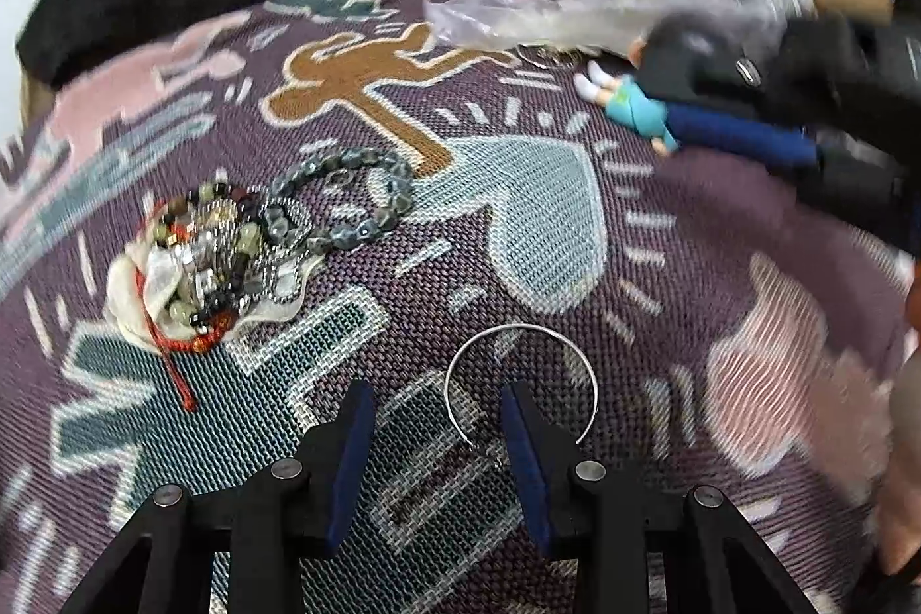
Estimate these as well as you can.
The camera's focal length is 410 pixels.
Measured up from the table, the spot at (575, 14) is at 5.3cm.
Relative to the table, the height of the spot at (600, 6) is 6.0cm.
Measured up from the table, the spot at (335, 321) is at 0.0cm.
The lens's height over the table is 12.6cm.
